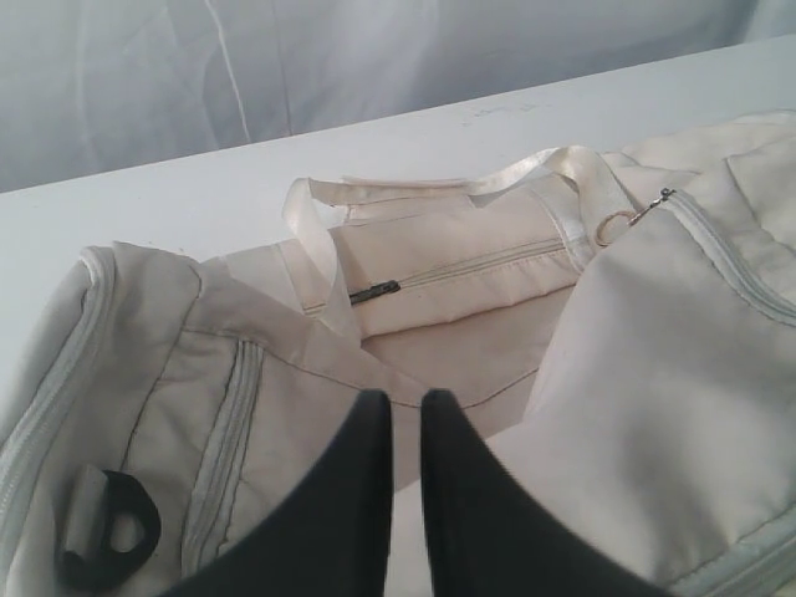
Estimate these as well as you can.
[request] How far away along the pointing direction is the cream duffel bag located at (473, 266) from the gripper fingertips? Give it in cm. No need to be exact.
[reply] 33
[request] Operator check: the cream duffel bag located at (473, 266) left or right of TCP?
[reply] right
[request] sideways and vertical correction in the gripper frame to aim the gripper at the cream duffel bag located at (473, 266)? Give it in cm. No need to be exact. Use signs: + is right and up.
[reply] (5, -9)
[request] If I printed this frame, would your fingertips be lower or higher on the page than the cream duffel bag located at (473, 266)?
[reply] lower
